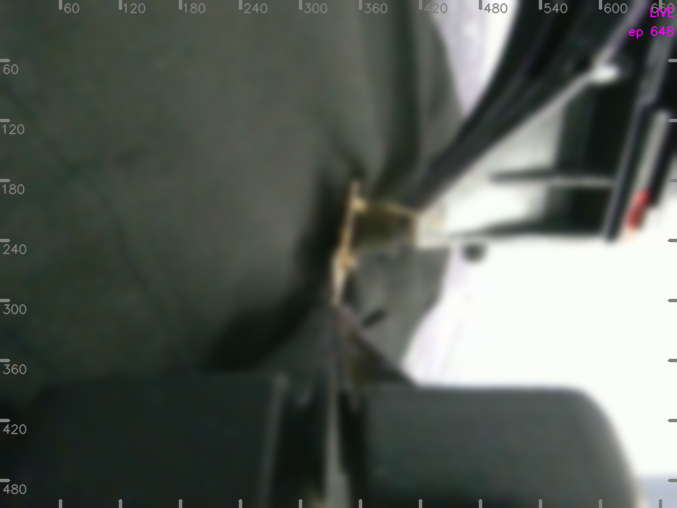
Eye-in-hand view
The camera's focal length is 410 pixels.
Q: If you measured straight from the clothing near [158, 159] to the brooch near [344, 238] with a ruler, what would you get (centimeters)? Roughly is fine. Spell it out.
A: Eight centimetres
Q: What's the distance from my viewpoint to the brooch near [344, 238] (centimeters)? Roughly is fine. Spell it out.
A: Fifteen centimetres
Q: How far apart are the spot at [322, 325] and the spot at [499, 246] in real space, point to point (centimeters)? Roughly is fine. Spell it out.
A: Fifty-five centimetres
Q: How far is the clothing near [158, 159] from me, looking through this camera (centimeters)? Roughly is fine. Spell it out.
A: Seven centimetres
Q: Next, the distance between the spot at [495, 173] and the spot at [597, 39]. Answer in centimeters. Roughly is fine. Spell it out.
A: Five centimetres
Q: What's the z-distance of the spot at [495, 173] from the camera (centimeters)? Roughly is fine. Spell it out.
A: Fifteen centimetres
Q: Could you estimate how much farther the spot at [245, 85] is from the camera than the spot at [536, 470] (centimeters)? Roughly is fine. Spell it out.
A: Six centimetres
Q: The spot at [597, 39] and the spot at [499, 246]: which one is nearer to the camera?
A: The spot at [597, 39]
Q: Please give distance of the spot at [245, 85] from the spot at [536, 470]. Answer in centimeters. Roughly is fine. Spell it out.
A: Nine centimetres
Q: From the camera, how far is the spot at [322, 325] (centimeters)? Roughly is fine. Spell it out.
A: Twelve centimetres
